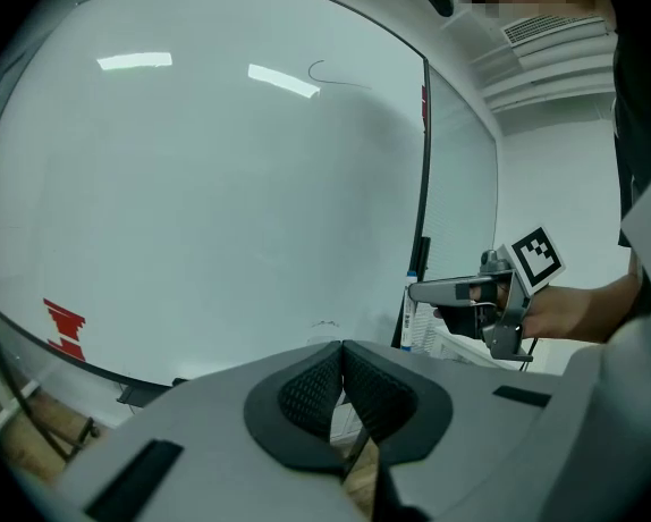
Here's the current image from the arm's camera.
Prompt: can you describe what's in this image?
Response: A wide-angle view over a gripper's dark textured fingers shows a large whiteboard with red patches, while a person's hand at right holds another gripper device with a black and white square tag, next to a pen with a blue end.

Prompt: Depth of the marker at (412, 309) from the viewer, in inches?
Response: 8.5 inches.

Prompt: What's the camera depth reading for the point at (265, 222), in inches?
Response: 8.5 inches.

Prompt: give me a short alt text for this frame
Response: Handheld gripper working at a whiteboard

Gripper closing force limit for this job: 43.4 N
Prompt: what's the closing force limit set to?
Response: The closing force limit is 43.4 N.

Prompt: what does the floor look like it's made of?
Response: Wood or wood-look planks

